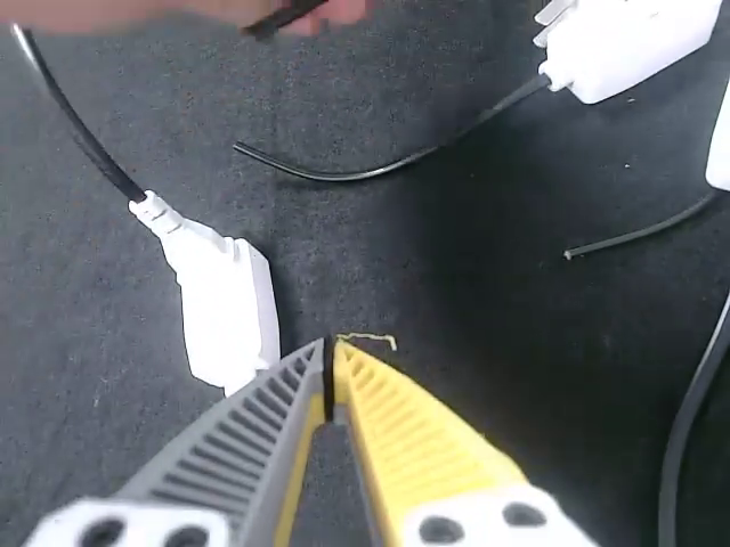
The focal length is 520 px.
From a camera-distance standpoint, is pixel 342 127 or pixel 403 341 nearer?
pixel 403 341

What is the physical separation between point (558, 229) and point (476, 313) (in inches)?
1.56

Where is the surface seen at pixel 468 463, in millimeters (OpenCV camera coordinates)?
(20, 33, 89)

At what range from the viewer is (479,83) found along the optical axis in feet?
0.685

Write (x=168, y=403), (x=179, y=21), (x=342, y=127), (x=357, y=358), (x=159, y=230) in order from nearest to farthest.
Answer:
(x=357, y=358) → (x=159, y=230) → (x=168, y=403) → (x=342, y=127) → (x=179, y=21)

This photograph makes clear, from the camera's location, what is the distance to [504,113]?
0.199 meters

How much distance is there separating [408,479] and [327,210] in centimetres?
13.6

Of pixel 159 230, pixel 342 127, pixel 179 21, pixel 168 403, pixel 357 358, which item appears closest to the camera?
pixel 357 358

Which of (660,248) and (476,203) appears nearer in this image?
(660,248)

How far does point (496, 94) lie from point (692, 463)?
0.141m

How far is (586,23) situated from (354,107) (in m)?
0.094

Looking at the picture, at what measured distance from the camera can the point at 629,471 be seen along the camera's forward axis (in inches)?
5.52

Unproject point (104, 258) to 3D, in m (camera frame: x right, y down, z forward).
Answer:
(-0.114, -0.004, 0.240)

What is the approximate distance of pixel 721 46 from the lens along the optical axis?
0.182 meters

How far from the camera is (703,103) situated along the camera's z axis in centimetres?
17.5

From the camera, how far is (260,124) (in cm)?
24.1

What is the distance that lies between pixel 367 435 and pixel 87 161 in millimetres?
241

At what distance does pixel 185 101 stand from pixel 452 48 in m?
0.135

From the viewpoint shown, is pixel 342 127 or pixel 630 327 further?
pixel 342 127

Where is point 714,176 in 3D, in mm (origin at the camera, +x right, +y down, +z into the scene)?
(107, -27, 154)

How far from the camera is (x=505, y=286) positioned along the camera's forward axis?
17.2 centimetres

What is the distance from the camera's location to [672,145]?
173 millimetres

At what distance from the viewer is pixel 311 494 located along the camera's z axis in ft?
0.543
